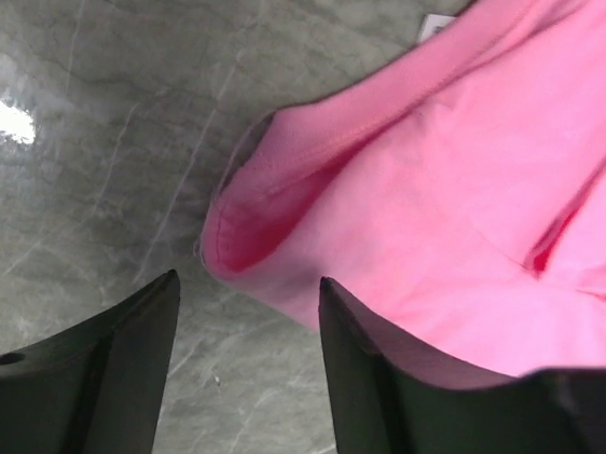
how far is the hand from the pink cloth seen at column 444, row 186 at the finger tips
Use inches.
3.4 in.
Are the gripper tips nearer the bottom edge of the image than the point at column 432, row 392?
No.
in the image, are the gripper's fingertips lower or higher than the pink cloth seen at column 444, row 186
Lower.
